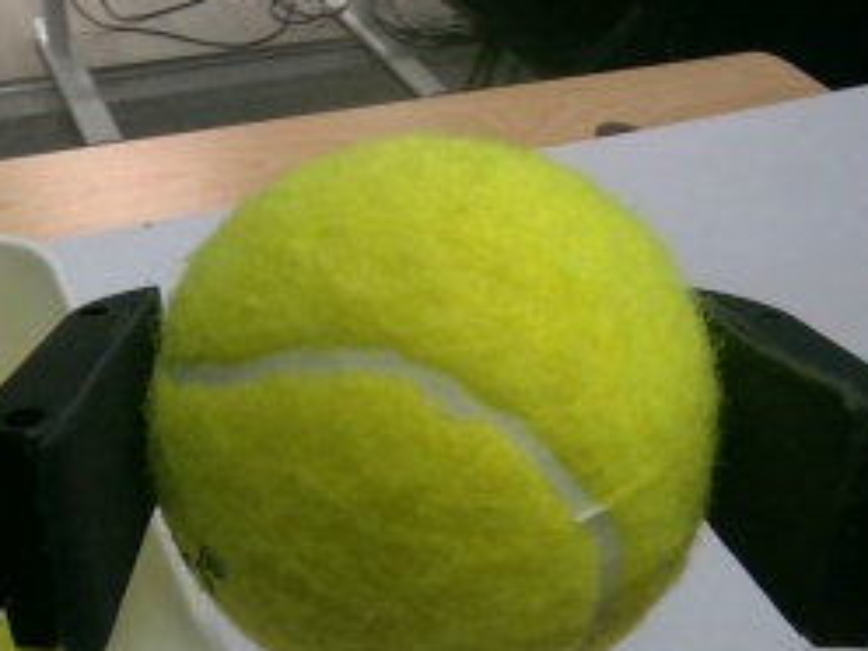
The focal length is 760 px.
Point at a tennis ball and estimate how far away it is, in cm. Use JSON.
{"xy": [435, 379], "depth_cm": 7.4}
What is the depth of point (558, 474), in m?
0.075
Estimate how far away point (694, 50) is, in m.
1.489
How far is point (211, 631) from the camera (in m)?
0.150
